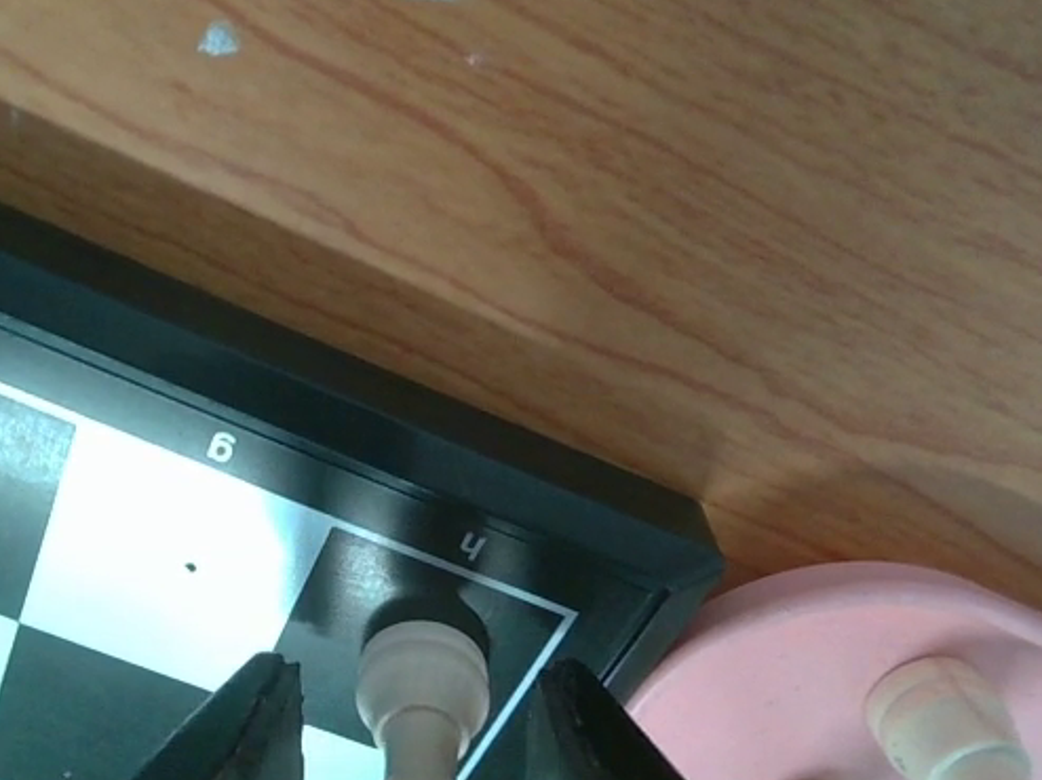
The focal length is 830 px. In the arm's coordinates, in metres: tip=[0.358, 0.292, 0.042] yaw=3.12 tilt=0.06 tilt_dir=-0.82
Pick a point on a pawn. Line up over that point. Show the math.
Pawn: pixel (420, 669)
Where the gripper would land: (423, 702)
Offset right in the image ≈ 0.000 m
Offset up in the image ≈ 0.001 m
Image right, in the arm's axes = (cos(yaw), sin(yaw)) = (cos(3.12), sin(3.12)) = (-1.000, 0.022)
Image up, in the arm's axes = (-sin(yaw), cos(yaw)) = (-0.022, -1.000)
Move = offset right × image right + offset up × image up = 0.000 × (-1.000, 0.022) + 0.001 × (-0.022, -1.000) = (0.000, -0.001) m
Target = tip + move = (0.358, 0.292) + (0.000, -0.001) = (0.358, 0.291) m
Distance to move = √(0.000² + (-0.001)²) = 0.001 m
Lined up before moving (within 0.02 m)? 0.001 < 0.02, so yes
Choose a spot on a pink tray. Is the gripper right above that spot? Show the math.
Pink tray: pixel (754, 705)
Where the gripper would land: (423, 702)
Offset right in the image ≈ 0.049 m
Offset up in the image ≈ -0.022 m
Image right, in the arm's axes = (cos(yaw), sin(yaw)) = (cos(3.12), sin(3.12)) = (-1.000, 0.022)
Image up, in the arm's axes = (-sin(yaw), cos(yaw)) = (-0.022, -1.000)
Move = offset right × image right + offset up × image up = 0.049 × (-1.000, 0.022) + (-0.022) × (-0.022, -1.000) = (-0.049, 0.023) m
Target = tip + move = (0.358, 0.292) + (-0.049, 0.023) = (0.309, 0.315) m
Distance to move = √((-0.049)² + 0.023²) = 0.054 m
Lined up (within 0.02 m)? 0.054 ≥ 0.02, so no
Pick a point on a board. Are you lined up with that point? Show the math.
Board: pixel (49, 485)
Where the gripper would land: (423, 702)
Offset right in the image ≈ -0.044 m
Offset up in the image ≈ 0.021 m
Image right, in the arm's axes = (cos(yaw), sin(yaw)) = (cos(3.12), sin(3.12)) = (-1.000, 0.022)
Image up, in the arm's axes = (-sin(yaw), cos(yaw)) = (-0.022, -1.000)
Move = offset right × image right + offset up × image up = -0.044 × (-1.000, 0.022) + 0.021 × (-0.022, -1.000) = (0.044, -0.022) m
Target = tip + move = (0.358, 0.292) + (0.044, -0.022) = (0.402, 0.270) m
Distance to move = √(0.044² + (-0.022)²) = 0.049 m
Lined up (within 0.02 m)? 0.049 ≥ 0.02, so no
